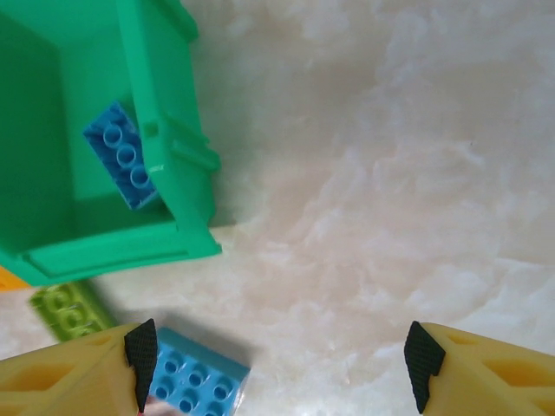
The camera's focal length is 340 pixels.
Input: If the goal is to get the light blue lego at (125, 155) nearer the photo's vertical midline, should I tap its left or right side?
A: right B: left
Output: B
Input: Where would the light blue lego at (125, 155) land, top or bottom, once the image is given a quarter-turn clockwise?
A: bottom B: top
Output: B
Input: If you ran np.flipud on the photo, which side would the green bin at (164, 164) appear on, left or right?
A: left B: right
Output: A
